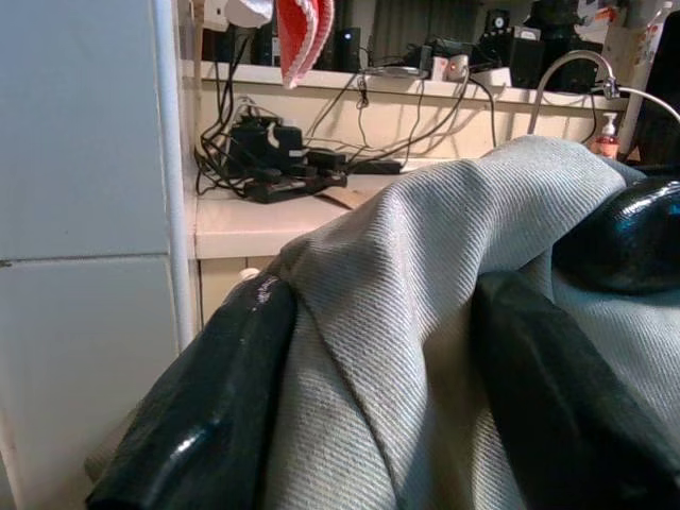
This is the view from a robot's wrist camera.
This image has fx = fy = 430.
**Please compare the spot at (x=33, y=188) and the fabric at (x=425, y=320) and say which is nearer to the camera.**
the fabric at (x=425, y=320)

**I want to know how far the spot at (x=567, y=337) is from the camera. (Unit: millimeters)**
70 mm

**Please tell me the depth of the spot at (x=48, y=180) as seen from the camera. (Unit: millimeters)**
246 mm

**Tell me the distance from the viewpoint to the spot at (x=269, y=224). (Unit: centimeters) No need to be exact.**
56 cm

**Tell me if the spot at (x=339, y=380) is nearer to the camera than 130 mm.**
yes

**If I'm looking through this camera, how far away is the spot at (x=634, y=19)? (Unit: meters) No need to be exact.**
0.98 m

